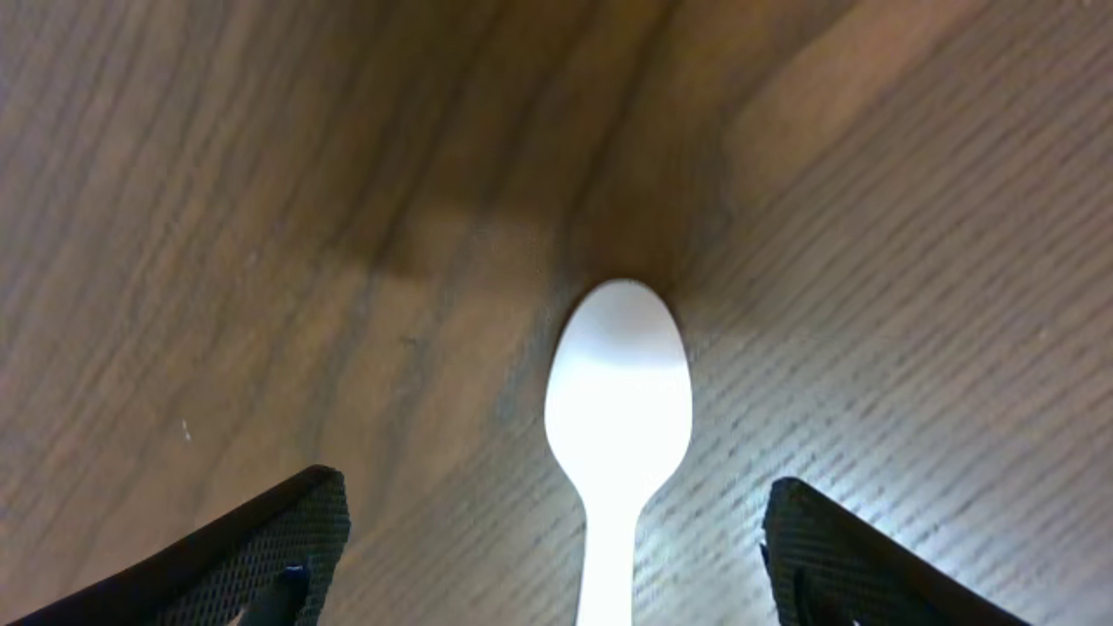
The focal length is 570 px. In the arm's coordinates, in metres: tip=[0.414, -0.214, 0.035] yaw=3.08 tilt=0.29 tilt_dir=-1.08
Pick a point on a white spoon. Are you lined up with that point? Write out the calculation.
White spoon: at (619, 383)
Where the gripper would land: (579, 421)
Offset right in the image ≈ 0.009 m
Offset up in the image ≈ 0.010 m
Image right, in the arm's axes = (cos(yaw), sin(yaw)) = (cos(3.08), sin(3.08)) = (-0.998, 0.062)
Image up, in the arm's axes = (-sin(yaw), cos(yaw)) = (-0.062, -0.998)
Move = offset right · image right + offset up · image up = 0.009 · (-0.998, 0.062) + 0.010 · (-0.062, -0.998) = (-0.010, -0.009) m
Goal = tip + move = (0.414, -0.214) + (-0.010, -0.009) = (0.404, -0.223) m
Length of the move = √((-0.010)² + (-0.009)²) = 0.013 m
Lined up (within 0.02 m)? 0.013 < 0.02, so yes
